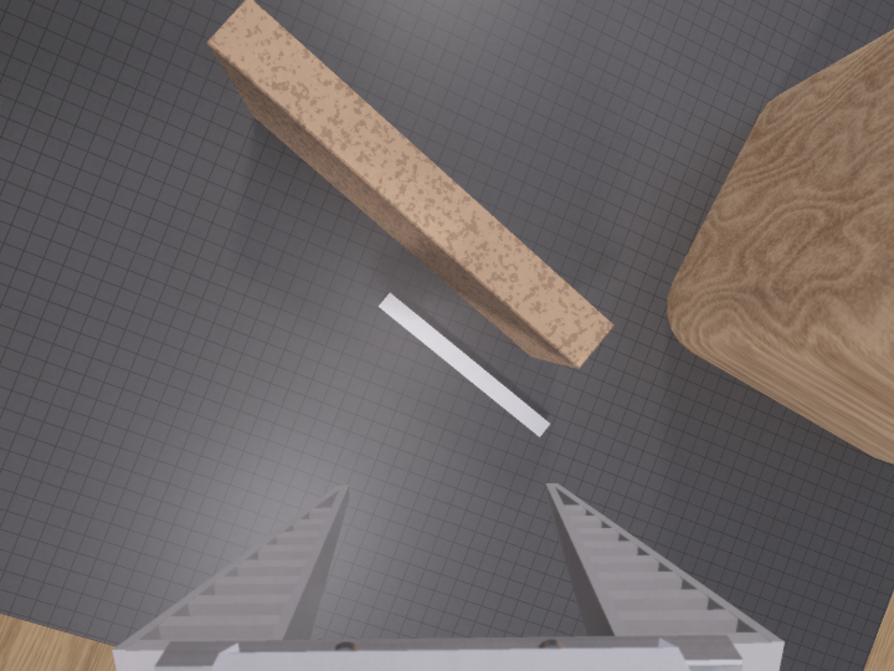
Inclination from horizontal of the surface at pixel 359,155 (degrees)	0
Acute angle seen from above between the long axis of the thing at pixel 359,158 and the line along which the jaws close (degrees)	41
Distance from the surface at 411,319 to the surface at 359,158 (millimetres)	95
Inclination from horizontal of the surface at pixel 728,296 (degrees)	90
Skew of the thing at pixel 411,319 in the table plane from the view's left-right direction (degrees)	39
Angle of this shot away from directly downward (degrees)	7
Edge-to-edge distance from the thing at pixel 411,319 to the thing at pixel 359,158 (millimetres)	24
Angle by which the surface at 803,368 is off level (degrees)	90
